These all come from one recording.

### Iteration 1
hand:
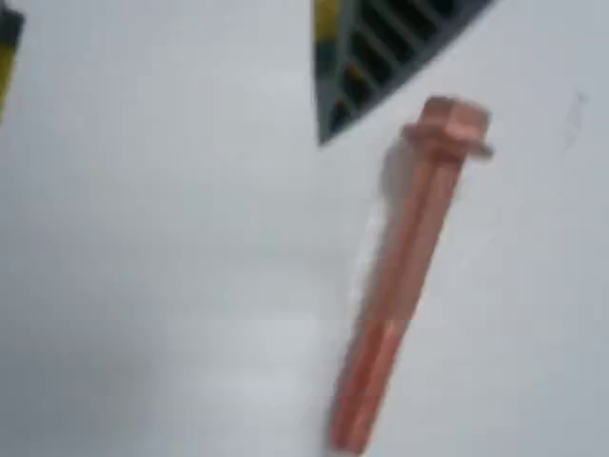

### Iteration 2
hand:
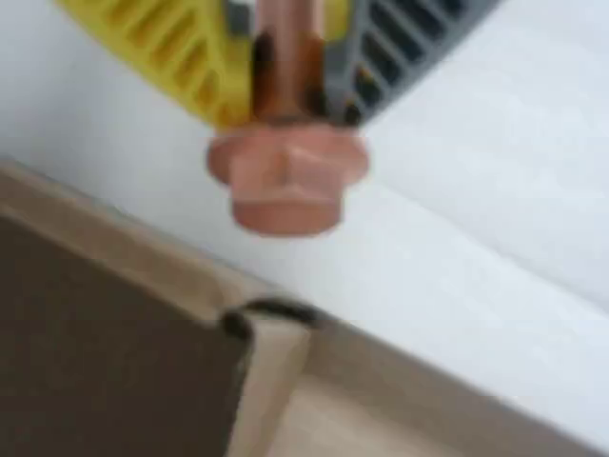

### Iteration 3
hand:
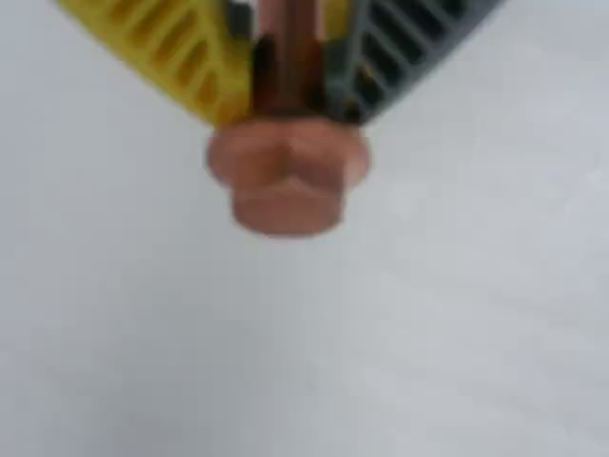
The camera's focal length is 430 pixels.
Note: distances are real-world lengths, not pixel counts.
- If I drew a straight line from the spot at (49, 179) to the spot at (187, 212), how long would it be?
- 0.069 m
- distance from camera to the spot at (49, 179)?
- 0.218 m
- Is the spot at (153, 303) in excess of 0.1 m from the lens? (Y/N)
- Y
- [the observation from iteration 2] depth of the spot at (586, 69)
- 0.161 m
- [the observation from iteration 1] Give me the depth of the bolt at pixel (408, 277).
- 0.164 m
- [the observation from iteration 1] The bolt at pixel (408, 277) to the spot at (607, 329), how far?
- 0.079 m
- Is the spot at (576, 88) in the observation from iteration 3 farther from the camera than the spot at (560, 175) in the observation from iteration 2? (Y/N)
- Y
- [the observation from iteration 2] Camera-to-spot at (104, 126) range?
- 0.147 m
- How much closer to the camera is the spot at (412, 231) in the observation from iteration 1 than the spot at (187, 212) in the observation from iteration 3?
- 0.060 m
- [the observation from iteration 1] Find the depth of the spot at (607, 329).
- 0.165 m
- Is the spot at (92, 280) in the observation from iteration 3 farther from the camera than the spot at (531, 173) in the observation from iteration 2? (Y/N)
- Y
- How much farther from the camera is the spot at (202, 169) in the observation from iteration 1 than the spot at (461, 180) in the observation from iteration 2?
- 0.042 m
